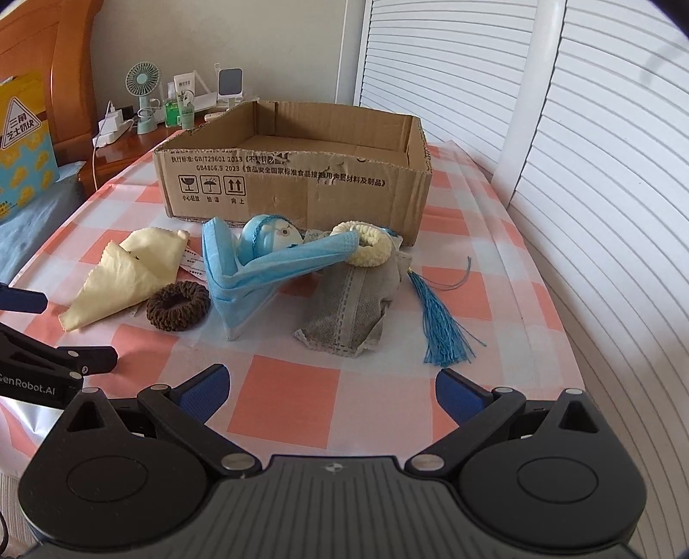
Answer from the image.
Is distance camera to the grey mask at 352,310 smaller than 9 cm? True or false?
false

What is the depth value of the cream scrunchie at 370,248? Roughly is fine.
approx. 21 cm

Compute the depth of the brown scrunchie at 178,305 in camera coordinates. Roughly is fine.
approx. 22 cm

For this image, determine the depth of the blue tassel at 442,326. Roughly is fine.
approx. 21 cm

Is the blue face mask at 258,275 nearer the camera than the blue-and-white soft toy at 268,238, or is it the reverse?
the blue face mask

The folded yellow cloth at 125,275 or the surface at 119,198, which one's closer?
the folded yellow cloth at 125,275

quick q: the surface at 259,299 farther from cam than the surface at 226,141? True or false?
false

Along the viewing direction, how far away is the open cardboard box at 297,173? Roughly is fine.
approx. 24 cm

